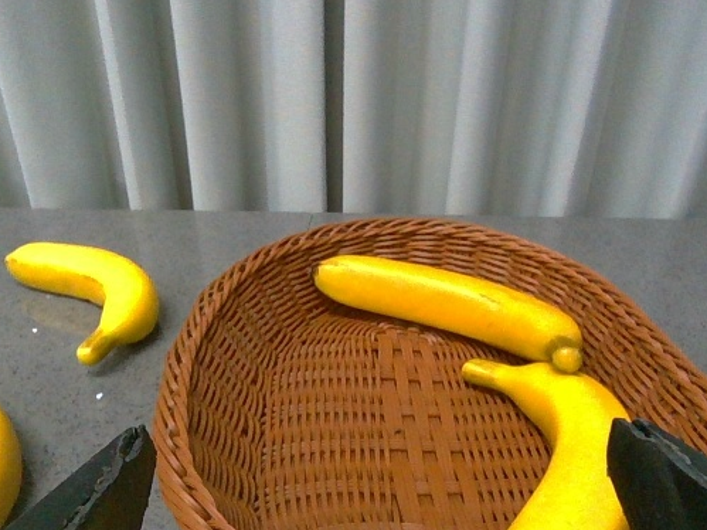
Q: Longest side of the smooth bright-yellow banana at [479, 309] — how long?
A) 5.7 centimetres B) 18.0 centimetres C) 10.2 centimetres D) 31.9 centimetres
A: B) 18.0 centimetres
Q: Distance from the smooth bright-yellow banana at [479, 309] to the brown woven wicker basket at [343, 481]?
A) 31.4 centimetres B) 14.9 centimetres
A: B) 14.9 centimetres
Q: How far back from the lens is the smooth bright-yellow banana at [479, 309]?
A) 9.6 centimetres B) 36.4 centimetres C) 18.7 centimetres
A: B) 36.4 centimetres
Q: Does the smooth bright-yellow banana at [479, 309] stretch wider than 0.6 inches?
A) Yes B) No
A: A) Yes
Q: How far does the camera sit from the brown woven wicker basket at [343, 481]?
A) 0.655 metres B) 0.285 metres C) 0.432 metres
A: B) 0.285 metres
